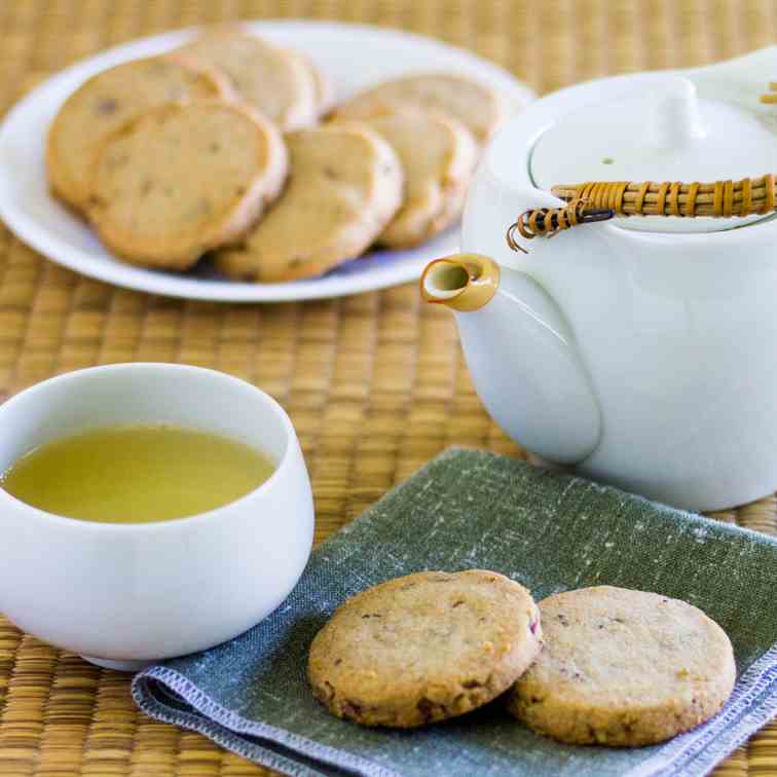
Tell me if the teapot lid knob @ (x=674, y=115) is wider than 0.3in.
Yes

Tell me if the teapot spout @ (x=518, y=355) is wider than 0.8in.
Yes

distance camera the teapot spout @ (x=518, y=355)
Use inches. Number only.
24.9

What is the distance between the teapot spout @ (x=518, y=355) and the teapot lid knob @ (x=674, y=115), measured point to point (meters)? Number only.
0.085

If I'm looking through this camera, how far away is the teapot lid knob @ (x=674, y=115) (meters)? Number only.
0.620

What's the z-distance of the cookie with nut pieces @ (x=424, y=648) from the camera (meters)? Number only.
0.556

